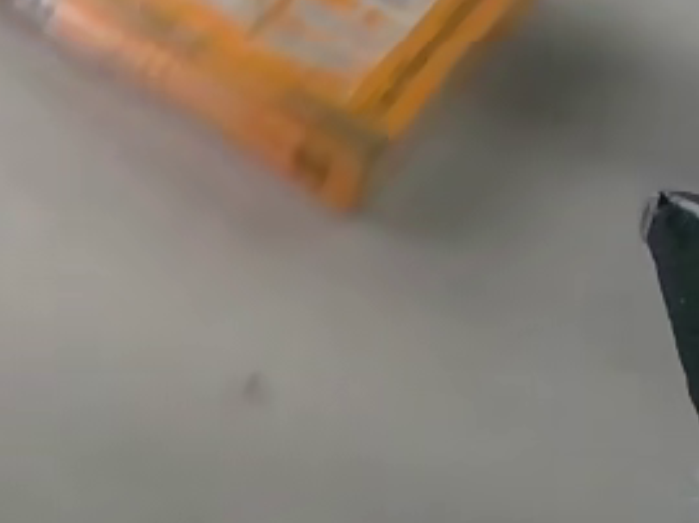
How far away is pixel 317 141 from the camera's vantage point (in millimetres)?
269

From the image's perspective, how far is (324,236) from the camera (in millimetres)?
269

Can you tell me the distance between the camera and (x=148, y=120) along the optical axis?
27.6 centimetres

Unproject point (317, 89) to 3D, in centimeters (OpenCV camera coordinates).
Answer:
(-0.9, -4.6, 27.1)

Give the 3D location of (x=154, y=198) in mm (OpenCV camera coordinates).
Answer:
(-50, -16, 260)

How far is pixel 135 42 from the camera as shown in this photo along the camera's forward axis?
27.3 centimetres

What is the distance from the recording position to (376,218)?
10.93 inches

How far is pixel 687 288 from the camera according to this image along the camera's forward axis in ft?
0.329

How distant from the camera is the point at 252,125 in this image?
0.274 meters

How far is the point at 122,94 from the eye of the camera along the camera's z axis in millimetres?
279

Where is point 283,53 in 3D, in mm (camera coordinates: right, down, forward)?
(-18, -57, 273)

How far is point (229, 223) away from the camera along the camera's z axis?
0.263 m

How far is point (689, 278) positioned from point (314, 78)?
0.184 meters
